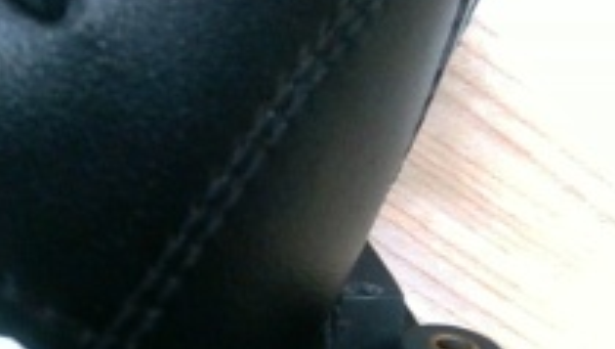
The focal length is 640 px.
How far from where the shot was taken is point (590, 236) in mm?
124

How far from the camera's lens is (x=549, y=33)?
0.12 metres

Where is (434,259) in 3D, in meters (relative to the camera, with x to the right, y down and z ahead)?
(0.024, 0.017, 0.132)

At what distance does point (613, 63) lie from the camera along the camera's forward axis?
0.12 meters

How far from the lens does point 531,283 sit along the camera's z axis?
12.8 centimetres

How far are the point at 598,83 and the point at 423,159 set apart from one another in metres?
0.03

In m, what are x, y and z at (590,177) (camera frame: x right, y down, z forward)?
(0.049, 0.001, 0.123)

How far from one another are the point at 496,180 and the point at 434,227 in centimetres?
1.4

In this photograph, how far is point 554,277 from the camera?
126 millimetres

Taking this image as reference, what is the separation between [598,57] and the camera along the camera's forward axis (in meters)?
0.12

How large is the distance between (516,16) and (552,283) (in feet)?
0.16

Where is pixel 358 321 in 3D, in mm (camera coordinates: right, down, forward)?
(6, 18, 80)

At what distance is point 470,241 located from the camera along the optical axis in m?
0.13

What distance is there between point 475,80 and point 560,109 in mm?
15

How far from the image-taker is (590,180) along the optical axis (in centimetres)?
12.3

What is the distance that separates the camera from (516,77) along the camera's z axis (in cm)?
12.4
